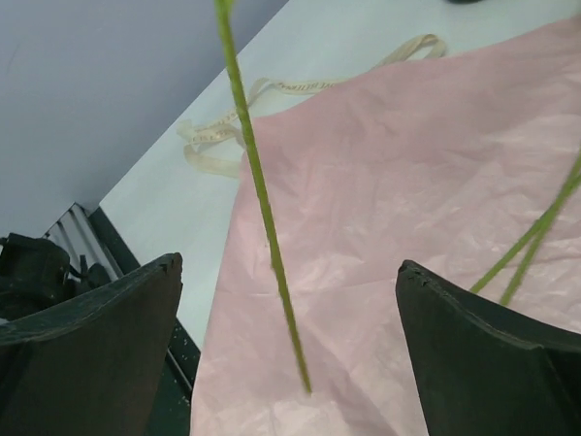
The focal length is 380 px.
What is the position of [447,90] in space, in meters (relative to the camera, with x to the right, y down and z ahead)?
(0.171, -0.138, 0.411)

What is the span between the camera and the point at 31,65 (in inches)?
23.05

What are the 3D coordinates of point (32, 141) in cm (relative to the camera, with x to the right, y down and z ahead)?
(-42.9, -12.7, 62.9)

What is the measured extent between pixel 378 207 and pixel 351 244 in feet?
0.148

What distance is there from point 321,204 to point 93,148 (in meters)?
0.497

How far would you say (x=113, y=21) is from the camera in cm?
62.5

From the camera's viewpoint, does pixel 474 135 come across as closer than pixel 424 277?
No

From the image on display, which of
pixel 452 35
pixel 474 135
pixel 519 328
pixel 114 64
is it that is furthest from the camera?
pixel 114 64

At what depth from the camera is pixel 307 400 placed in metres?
0.301

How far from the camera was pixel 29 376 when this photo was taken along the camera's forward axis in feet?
0.211

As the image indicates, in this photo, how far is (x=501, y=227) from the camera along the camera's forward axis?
0.308 metres

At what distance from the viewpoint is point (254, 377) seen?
0.327 metres

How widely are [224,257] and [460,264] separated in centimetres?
23.4

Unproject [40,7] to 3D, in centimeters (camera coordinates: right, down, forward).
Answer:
(-37.1, -31.2, 56.3)

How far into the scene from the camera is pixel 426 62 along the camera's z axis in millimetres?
441

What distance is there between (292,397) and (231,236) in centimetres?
18.5

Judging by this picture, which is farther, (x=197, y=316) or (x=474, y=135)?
(x=197, y=316)

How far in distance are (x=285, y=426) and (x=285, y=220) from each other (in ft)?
0.656

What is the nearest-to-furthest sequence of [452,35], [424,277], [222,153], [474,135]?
[424,277] → [474,135] → [452,35] → [222,153]

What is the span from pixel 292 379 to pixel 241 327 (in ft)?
0.240

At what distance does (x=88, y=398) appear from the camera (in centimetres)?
8.3

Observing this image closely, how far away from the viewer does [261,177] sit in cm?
45.4

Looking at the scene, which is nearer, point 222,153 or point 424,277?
point 424,277
